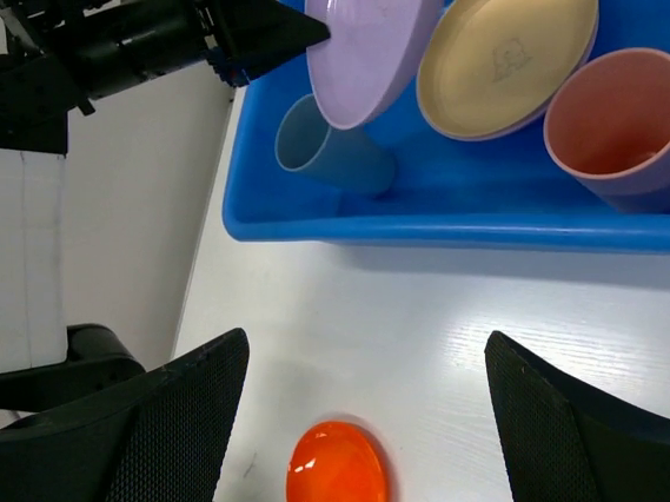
Question: Quick one: fingertip distance to the orange plate located at (x=338, y=489)? Reply in plain English.
Answer: About 43.0 cm from the orange plate located at (x=338, y=489).

Question: What direction, left or right, puts the gripper in line with the blue cup? Reply in plain English.
Answer: Easy: left.

Question: In which direction and by how much should the end effector translate sideways to align with the tan-yellow plate located at (x=497, y=59)? Reply in plain English.
Answer: About 12.5 cm to the right, I think.

Question: How far is it, along the gripper's heading, from the fingertips to the blue cup? Reply in plain English.
Answer: About 32.6 cm.

Question: How far must I push the gripper forward so the fingertips line up with the tan-yellow plate located at (x=497, y=59)? Reply in plain English.
Answer: 41.7 cm.

